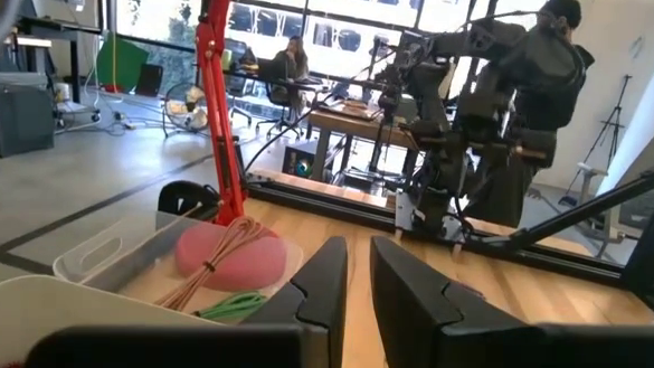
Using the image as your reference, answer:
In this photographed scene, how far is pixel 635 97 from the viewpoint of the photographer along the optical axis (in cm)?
364.9

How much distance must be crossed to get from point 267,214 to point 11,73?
3.37 m

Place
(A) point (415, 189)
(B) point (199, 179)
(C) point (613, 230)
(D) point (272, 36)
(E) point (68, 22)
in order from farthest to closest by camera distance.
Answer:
1. (D) point (272, 36)
2. (E) point (68, 22)
3. (B) point (199, 179)
4. (C) point (613, 230)
5. (A) point (415, 189)

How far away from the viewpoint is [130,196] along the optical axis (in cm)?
246.8

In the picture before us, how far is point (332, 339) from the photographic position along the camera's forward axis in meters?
0.06

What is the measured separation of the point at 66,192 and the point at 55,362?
283.4 cm

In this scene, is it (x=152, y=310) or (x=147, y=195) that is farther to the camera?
(x=147, y=195)

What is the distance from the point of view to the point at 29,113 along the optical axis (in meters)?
2.75

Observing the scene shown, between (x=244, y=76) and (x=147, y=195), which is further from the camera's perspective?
(x=244, y=76)

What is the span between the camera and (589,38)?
361.0cm

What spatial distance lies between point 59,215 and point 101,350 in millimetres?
2548

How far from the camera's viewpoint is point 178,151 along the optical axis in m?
3.49

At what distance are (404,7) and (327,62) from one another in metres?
0.98

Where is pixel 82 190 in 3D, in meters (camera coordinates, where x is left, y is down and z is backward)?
(1.642, 0.046, -2.405)

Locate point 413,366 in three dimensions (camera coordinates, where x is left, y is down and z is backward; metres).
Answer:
(-0.017, 0.036, -0.070)

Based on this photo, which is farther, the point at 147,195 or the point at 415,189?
the point at 147,195

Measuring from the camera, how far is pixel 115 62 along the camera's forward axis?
14.561 feet

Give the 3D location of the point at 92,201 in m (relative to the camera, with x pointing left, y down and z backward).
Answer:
(1.496, 0.115, -2.284)

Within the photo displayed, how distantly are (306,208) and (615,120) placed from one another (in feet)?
14.25

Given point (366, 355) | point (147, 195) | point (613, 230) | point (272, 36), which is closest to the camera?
point (366, 355)

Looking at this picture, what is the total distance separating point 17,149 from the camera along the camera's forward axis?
2.73 m

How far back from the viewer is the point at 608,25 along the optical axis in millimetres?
3556

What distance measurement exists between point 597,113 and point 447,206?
4.13m
